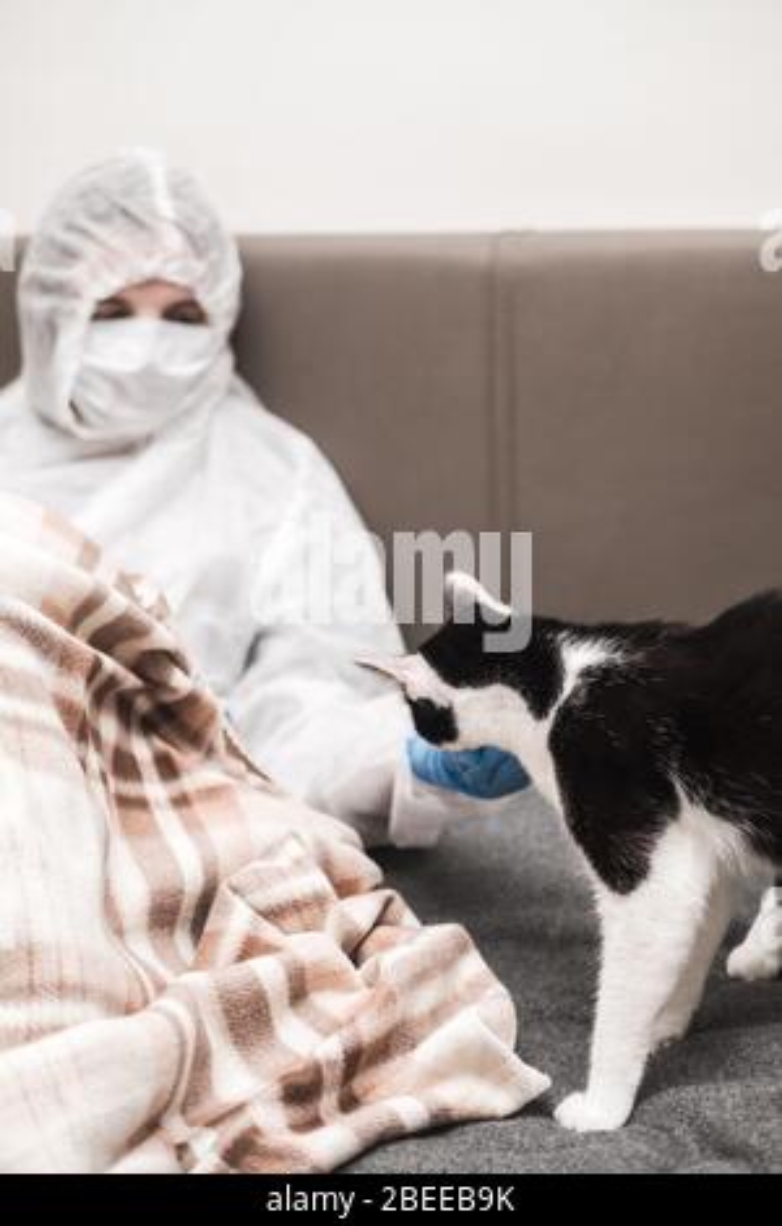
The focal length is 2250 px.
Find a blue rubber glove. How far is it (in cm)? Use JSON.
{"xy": [467, 770], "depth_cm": 169.5}
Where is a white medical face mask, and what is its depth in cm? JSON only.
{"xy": [142, 374], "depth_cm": 208.1}
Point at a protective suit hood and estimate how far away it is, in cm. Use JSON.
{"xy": [110, 259], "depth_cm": 210.0}
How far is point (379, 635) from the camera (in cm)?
209.6
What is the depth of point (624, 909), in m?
1.461
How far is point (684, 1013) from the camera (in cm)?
156.1
